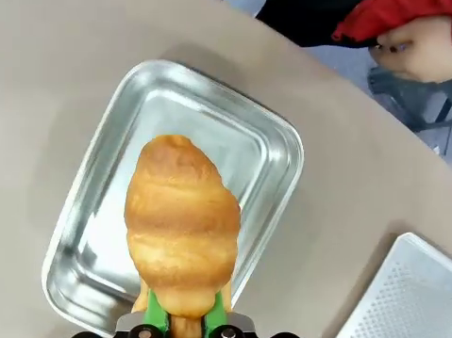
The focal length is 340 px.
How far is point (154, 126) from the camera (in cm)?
25.0
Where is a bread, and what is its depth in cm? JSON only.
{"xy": [182, 216], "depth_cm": 11.4}
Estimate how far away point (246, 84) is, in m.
0.252
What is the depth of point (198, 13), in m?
0.239
